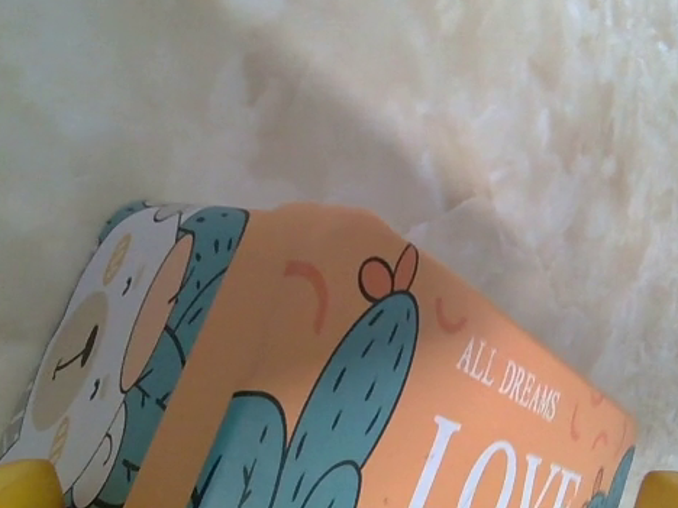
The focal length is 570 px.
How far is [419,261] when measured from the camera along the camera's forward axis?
10.0 cm

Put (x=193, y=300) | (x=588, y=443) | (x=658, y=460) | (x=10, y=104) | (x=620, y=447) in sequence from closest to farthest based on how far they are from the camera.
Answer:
(x=193, y=300) → (x=10, y=104) → (x=588, y=443) → (x=620, y=447) → (x=658, y=460)

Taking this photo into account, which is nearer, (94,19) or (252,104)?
(94,19)

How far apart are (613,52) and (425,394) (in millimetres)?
272

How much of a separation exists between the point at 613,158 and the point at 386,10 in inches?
7.75

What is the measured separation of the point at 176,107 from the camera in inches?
5.57

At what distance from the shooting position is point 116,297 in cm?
11.3

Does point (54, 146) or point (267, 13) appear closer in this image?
point (54, 146)

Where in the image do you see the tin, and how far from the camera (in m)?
(370, 445), 0.095 m

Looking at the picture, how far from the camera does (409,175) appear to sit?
20.4 centimetres

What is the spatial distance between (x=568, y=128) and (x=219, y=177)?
0.647 feet

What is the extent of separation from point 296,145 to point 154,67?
4.6cm

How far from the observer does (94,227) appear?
0.131 m

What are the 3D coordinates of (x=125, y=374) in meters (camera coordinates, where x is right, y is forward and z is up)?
(-0.037, 0.098, -0.021)

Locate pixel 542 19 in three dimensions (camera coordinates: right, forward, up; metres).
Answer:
(0.089, 0.252, 0.102)

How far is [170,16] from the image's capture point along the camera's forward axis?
0.453 ft

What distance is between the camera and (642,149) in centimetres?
35.0

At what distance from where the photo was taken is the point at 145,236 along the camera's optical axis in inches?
4.58
